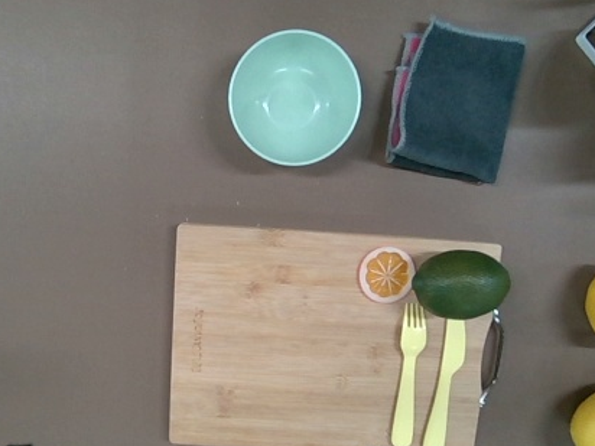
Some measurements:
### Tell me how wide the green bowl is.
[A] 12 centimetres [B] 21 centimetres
A

